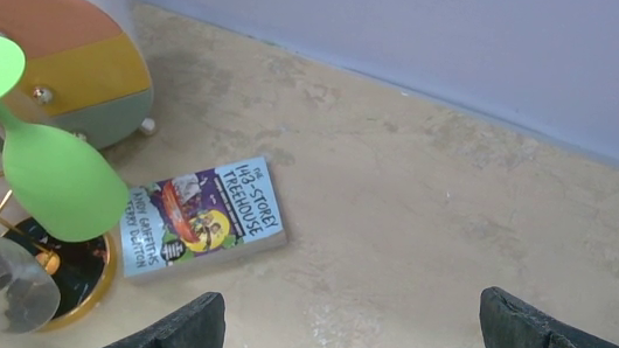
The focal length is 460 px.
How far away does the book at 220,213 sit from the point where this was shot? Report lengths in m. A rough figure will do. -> Approximately 0.59 m.
